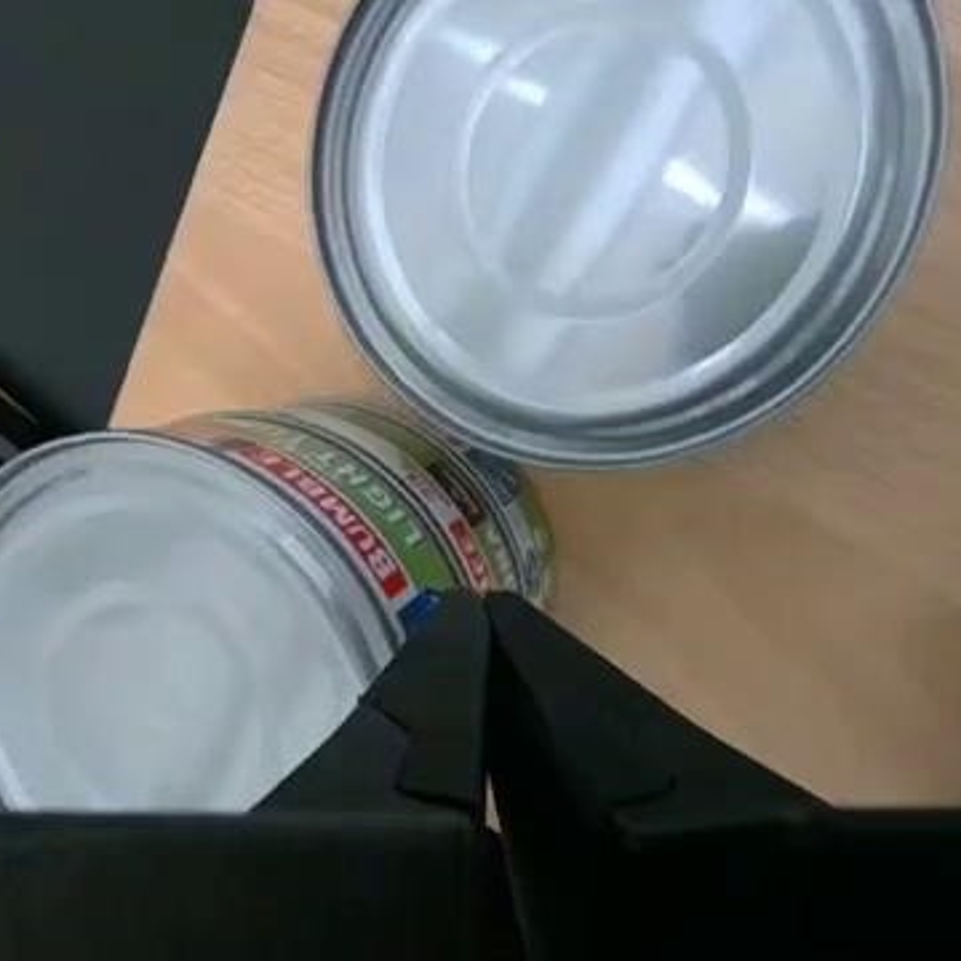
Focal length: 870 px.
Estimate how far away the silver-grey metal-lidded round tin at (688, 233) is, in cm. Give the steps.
Actual span ≈ 8.2 cm
Endpoints: (318, 233), (922, 233)
Apparent span = 922 - 318 = 604 px
Depth = focal length · actual span / apparent span = 870 · 8.2 / 604 = 11.8 cm
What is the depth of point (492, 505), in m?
0.166
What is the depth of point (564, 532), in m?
0.198
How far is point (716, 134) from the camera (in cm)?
11.3
